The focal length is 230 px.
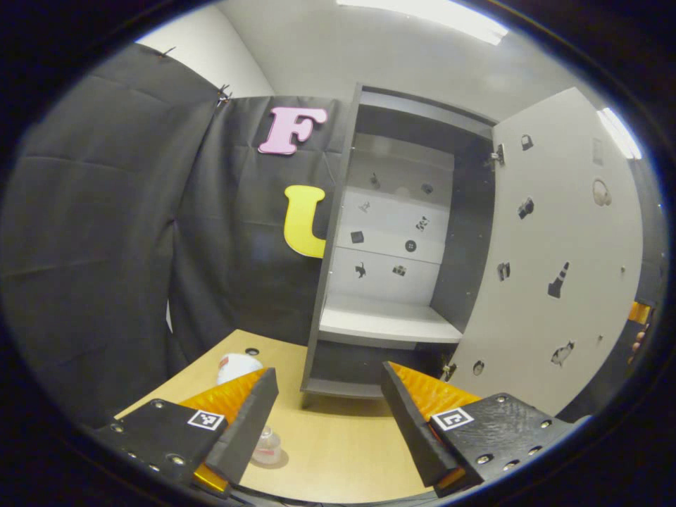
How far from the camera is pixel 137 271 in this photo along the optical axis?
28.35 inches

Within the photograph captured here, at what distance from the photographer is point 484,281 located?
0.458m

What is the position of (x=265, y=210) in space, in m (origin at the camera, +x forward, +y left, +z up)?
(0.983, 0.332, 0.229)

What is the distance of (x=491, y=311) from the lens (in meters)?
0.399

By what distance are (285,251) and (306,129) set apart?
28.91 inches

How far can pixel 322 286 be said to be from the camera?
1.557 ft

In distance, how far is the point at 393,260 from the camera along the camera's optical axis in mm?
769

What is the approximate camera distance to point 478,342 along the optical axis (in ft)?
1.326

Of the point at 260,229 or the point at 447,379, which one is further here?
the point at 260,229

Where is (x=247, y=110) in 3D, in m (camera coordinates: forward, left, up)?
(0.994, 0.521, 0.973)

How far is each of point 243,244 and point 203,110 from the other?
39.40 inches

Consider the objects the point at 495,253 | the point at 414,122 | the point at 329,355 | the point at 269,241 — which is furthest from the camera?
the point at 269,241

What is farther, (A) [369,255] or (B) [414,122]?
(A) [369,255]

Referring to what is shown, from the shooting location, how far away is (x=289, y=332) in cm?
99.8

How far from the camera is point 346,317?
0.564m

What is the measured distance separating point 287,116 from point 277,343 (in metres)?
1.345

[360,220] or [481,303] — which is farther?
[360,220]

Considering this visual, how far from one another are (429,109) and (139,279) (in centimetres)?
131.9

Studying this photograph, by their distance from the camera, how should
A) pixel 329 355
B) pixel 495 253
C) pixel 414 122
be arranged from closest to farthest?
1. pixel 495 253
2. pixel 414 122
3. pixel 329 355

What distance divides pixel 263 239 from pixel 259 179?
1.122 feet

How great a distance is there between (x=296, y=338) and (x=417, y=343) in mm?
562

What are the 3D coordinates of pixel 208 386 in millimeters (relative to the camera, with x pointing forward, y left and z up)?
(524, 421, -497)

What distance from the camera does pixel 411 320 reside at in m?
0.585
